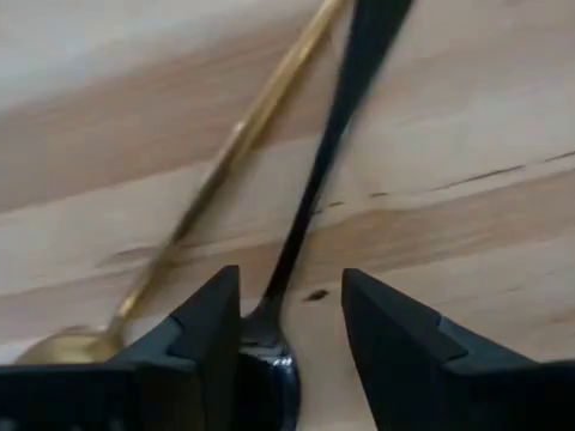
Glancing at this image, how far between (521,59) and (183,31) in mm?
108

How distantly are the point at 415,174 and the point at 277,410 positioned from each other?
0.089 m

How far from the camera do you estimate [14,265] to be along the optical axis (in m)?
0.136

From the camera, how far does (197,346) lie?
61 mm

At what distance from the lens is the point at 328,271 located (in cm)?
12.9

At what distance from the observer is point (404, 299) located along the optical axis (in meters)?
0.085

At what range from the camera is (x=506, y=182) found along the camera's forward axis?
4.88 inches

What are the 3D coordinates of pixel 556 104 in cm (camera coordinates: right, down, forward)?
(8.1, -3.4, 12.1)

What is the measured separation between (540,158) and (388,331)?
83 mm

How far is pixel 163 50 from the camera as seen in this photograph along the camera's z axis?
0.424ft

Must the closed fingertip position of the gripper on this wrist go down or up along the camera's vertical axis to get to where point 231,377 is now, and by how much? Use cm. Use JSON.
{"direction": "down", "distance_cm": 1.8}

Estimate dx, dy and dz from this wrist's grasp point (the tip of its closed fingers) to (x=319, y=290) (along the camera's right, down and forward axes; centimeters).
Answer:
(0.6, 0.6, 2.0)

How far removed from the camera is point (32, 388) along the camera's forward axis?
0.033 m

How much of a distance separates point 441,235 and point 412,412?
0.068 m

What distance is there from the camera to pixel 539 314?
12.5 centimetres

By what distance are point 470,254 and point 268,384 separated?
0.077 metres

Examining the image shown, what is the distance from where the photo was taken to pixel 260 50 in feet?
0.416

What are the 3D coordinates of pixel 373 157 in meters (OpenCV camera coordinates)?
(0.027, -0.019, 0.126)

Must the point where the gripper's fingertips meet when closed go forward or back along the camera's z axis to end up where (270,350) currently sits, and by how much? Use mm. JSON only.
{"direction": "forward", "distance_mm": 19}

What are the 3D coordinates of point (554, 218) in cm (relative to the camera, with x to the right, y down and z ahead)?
(8.2, 0.1, 12.3)

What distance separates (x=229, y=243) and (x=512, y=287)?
9.1 centimetres

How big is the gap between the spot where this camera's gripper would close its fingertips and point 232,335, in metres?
0.032
